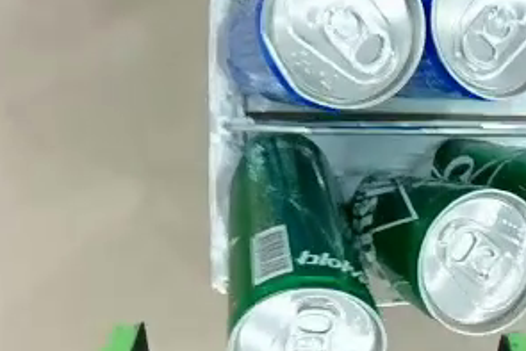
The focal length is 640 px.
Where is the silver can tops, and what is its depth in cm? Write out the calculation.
Location: (341, 40)
Edges: (261, 24), (425, 24)
Size in pixels = 425 − 261 = 164 px
True size ≈ 5.1 cm
Distance from the camera = focal length × true size / size in pixels = 640 × 5.1 / 164 = 19.9 cm
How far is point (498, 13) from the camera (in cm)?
20.5
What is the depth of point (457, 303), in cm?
21.6
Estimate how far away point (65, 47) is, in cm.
30.7
